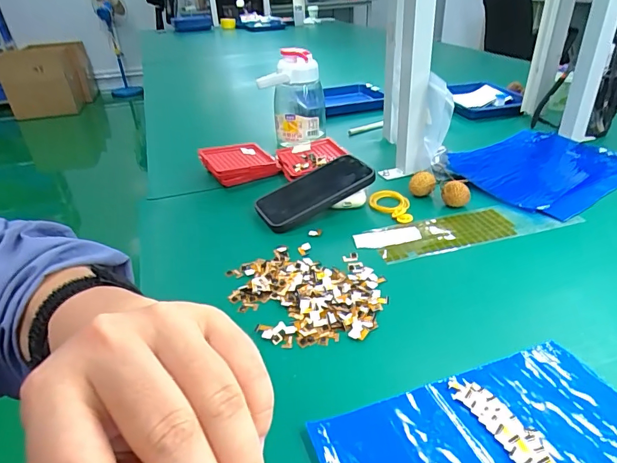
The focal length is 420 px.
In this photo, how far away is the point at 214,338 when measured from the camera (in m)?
0.151

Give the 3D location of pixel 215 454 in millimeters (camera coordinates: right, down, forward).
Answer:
(-28, 67, 125)

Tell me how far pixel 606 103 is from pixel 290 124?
54.1 cm

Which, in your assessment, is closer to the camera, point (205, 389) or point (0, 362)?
point (205, 389)

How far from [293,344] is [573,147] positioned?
637mm

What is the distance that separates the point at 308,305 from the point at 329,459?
0.148 m

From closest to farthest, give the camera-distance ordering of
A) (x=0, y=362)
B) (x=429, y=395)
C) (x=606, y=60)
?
(x=0, y=362) → (x=429, y=395) → (x=606, y=60)

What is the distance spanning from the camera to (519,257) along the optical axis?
18.76 inches

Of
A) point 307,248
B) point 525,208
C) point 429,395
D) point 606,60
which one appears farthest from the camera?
point 606,60

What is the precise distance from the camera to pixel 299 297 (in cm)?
41.3

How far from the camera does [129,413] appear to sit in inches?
4.79

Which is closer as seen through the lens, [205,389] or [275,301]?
[205,389]

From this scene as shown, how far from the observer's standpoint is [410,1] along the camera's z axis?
1.768 ft

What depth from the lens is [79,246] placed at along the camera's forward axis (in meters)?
0.291

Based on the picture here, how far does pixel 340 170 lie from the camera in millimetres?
583

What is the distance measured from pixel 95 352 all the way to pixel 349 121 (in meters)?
0.823

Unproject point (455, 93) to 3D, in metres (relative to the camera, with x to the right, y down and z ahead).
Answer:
(0.369, -0.343, 1.050)

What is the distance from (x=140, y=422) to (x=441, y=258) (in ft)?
1.345

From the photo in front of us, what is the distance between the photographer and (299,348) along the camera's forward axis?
36.9cm

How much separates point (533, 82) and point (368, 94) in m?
0.360

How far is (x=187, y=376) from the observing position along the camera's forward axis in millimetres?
134

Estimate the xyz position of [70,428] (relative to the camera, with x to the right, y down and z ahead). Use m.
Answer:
(-0.066, 0.055, 0.117)

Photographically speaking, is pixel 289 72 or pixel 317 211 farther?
pixel 289 72
